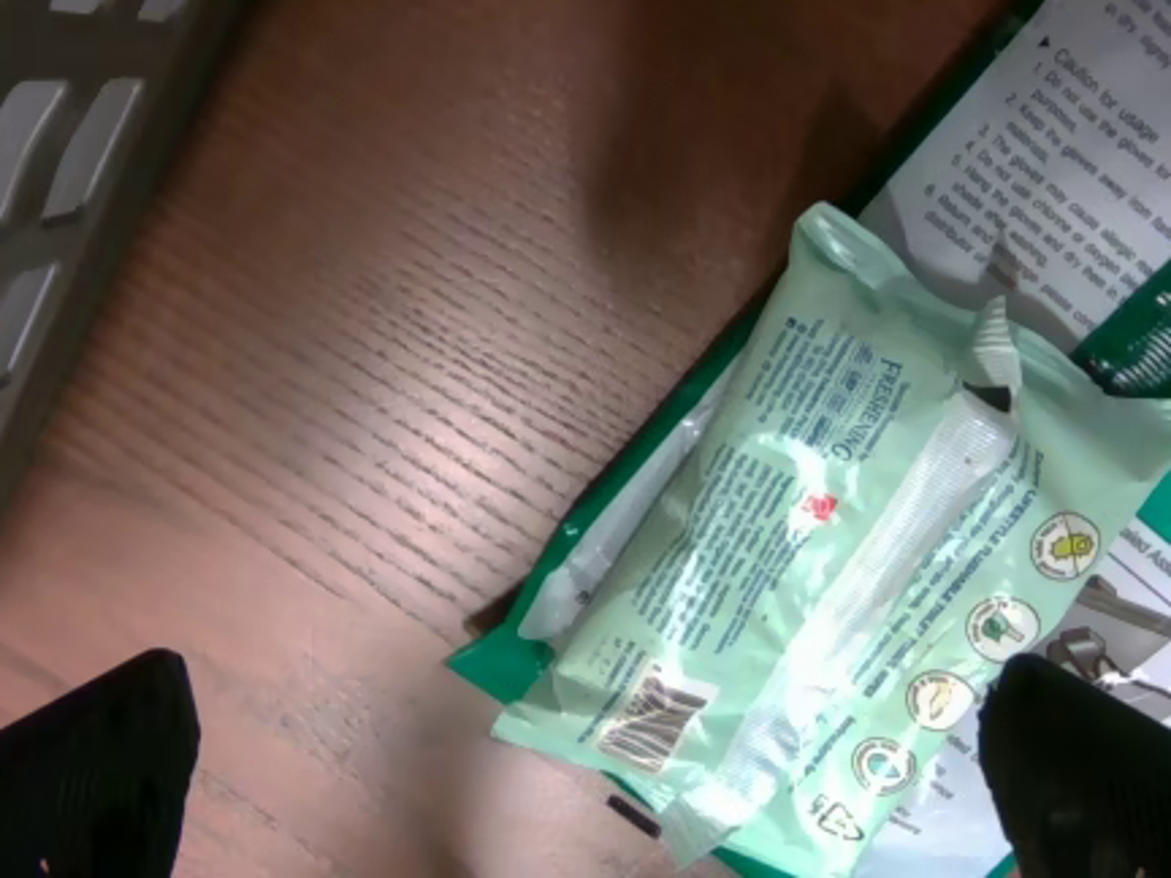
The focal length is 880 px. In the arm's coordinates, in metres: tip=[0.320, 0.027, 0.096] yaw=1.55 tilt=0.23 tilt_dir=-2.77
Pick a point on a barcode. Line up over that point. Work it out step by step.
Barcode: pixel (643, 738)
Spot straight below the gripper: (618, 423)
Error right in the picture ≈ 0.008 m
Error up in the picture ≈ -0.057 m
Picture right, in the arm's axes = (cos(yaw), sin(yaw)) = (cos(1.55), sin(1.55)) = (0.021, 1.000)
Picture up, in the arm's axes = (-sin(yaw), cos(yaw)) = (-1.000, 0.021)
Move = error right × picture right + error up × picture up = 0.008 × (0.021, 1.000) + (-0.057) × (-1.000, 0.021) = (0.057, 0.007) m
Goal = tip + move = (0.320, 0.027) + (0.057, 0.007) = (0.377, 0.034) m
Distance to move = √(0.057² + 0.007²) = 0.057 m
Lined up already (within 0.02 m)? 0.057 ≥ 0.02, so no
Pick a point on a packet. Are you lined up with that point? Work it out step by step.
Packet: pixel (904, 494)
Spot straight below the gripper: (618, 423)
Error right in the picture ≈ 0.054 m
Error up in the picture ≈ -0.001 m
Picture right, in the arm's axes = (cos(yaw), sin(yaw)) = (cos(1.55), sin(1.55)) = (0.021, 1.000)
Picture up, in the arm's axes = (-sin(yaw), cos(yaw)) = (-1.000, 0.021)
Move = error right × picture right + error up × picture up = 0.054 × (0.021, 1.000) + (-0.001) × (-1.000, 0.021) = (0.002, 0.054) m
Goal = tip + move = (0.320, 0.027) + (0.002, 0.054) = (0.322, 0.081) m
Distance to move = √(0.002² + 0.054²) = 0.054 m
Lined up (within 0.02 m)? 0.054 ≥ 0.02, so no
